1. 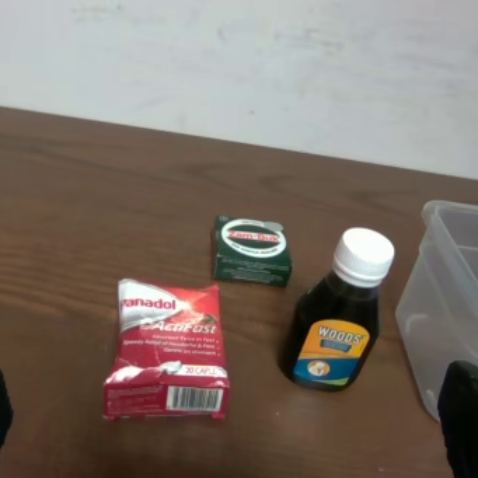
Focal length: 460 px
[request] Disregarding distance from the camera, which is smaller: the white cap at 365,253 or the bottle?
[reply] white cap
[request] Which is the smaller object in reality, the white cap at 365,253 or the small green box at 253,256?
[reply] white cap
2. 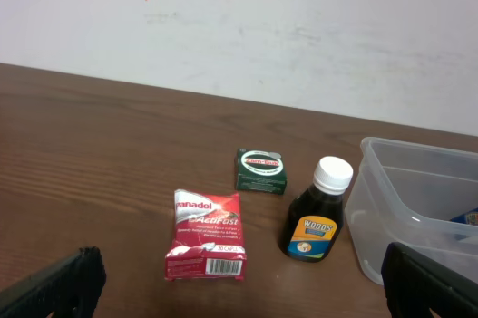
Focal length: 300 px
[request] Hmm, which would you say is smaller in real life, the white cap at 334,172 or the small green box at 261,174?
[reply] white cap
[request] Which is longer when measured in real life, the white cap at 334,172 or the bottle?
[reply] bottle
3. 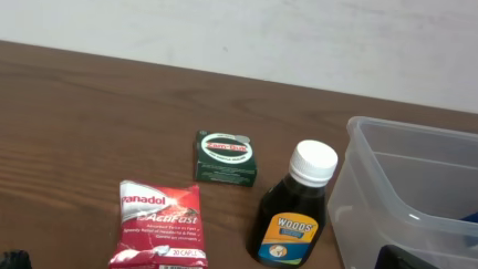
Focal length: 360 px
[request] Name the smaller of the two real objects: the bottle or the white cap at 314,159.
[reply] white cap
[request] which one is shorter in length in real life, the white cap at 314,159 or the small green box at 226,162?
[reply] white cap
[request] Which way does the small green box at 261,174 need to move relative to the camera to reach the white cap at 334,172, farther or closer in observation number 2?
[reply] closer
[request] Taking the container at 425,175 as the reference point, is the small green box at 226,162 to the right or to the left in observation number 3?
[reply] left
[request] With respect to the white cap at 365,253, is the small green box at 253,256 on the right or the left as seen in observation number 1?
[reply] left
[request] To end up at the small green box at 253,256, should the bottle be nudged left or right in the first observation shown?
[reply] left
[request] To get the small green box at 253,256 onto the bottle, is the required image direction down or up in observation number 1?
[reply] down
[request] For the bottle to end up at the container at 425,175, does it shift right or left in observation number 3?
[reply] right
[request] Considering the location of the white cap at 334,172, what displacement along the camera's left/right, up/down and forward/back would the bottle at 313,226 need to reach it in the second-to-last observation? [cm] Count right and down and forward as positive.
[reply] +1.0, -5.0, -2.8
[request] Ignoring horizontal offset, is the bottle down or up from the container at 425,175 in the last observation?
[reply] down
